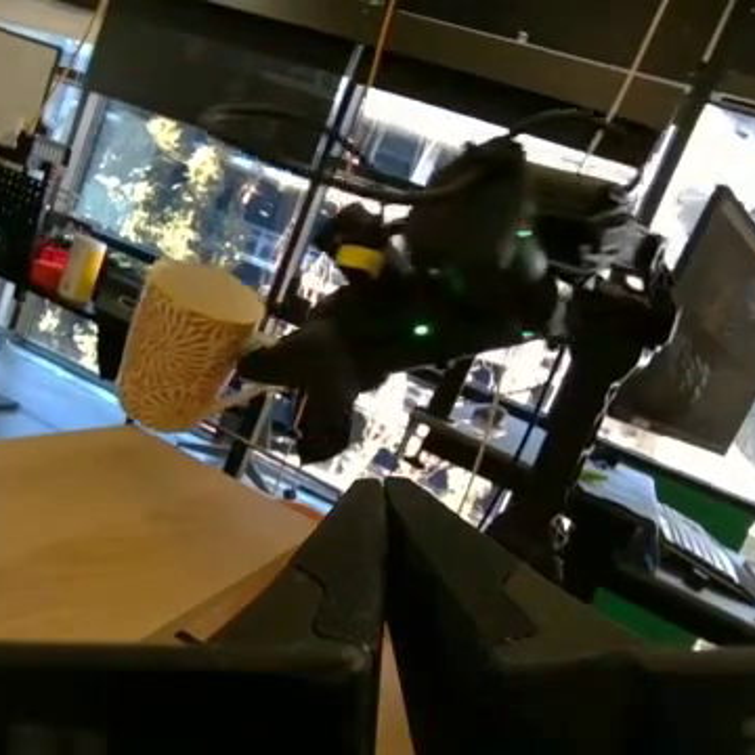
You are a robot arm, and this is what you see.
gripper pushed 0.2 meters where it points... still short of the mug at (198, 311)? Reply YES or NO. YES.
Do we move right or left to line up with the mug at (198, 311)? Left.
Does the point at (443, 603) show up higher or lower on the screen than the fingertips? Lower.
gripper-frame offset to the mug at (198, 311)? 0.087 meters left / 0.050 meters down / 0.333 meters forward.
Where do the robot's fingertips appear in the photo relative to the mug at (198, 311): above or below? Below.
